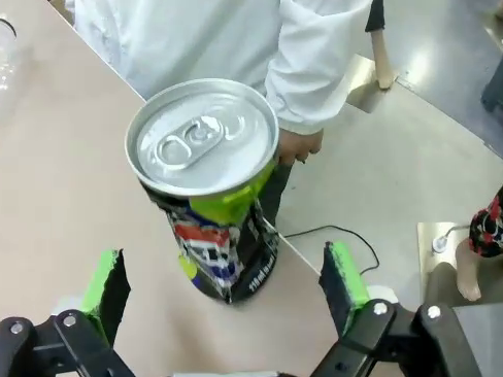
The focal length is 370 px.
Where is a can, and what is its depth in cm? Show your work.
Position in the image: (201, 140)
Endpoints: (165, 214), (273, 159)
Span in the image = sqrt((273 - 165)^2 + (214 - 159)^2) = 121 px
True span ≈ 4.1 cm
Depth = focal length * true span / span in the image = 370 * 4.1 / 121 = 12.5 cm
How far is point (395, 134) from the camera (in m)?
1.264
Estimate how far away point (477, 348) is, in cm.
75.4
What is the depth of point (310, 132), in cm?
42.7
